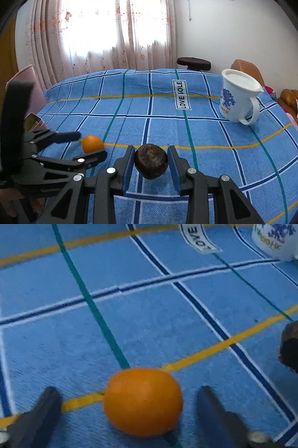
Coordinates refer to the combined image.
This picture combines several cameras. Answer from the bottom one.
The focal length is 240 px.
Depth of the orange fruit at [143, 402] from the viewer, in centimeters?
It's roughly 10.3 centimeters from the lens.

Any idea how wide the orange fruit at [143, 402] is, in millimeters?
Roughly 39 millimeters.

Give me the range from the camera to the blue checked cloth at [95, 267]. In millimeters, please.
The camera is 208 millimeters from the blue checked cloth at [95, 267].

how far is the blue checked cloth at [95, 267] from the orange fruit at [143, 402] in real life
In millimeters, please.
Around 143 millimeters.

